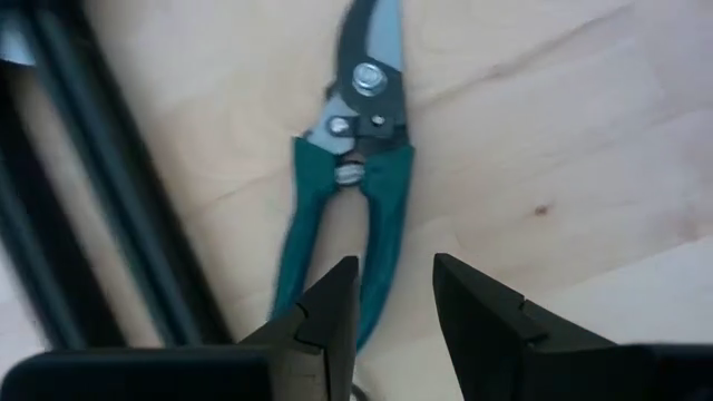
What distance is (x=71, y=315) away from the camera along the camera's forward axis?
16.1 centimetres

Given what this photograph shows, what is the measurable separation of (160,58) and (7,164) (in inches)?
3.26

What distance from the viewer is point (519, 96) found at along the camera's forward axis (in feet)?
0.47

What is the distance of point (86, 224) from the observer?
171mm

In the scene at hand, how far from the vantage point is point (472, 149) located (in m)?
0.15

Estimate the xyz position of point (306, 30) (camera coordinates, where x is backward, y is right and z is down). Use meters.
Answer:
(-0.153, -0.022, -0.074)

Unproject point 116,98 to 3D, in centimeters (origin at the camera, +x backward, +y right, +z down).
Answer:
(-16.1, -10.9, -4.8)

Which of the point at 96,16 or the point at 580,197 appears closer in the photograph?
the point at 580,197

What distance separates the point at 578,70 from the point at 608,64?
0.01 metres

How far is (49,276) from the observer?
16.0 cm

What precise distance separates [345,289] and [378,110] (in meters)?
0.08

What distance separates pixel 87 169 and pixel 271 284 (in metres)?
0.09

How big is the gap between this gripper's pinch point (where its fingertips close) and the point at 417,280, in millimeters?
50

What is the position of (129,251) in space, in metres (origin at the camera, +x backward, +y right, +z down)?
(-0.154, -0.099, 0.020)

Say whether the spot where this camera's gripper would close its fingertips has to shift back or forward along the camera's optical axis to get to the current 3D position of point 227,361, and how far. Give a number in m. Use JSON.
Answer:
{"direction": "back", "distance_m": 0.074}

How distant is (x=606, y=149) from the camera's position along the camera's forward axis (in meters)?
0.14

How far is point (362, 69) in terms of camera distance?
0.14 metres

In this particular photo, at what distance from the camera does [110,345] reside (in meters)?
0.17

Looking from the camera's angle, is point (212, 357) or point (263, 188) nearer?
point (212, 357)

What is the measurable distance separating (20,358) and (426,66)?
0.753ft

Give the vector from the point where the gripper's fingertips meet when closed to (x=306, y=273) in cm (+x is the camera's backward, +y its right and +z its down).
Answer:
(-4.7, -3.3, 1.1)

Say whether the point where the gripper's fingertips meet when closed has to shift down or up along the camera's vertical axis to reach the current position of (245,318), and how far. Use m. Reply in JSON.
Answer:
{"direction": "down", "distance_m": 0.034}

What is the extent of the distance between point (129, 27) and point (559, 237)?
211 millimetres

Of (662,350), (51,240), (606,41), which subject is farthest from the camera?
(51,240)

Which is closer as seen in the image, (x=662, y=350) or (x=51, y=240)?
(x=662, y=350)

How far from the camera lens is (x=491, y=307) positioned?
0.231 ft

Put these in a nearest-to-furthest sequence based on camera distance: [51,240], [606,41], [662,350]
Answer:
1. [662,350]
2. [606,41]
3. [51,240]
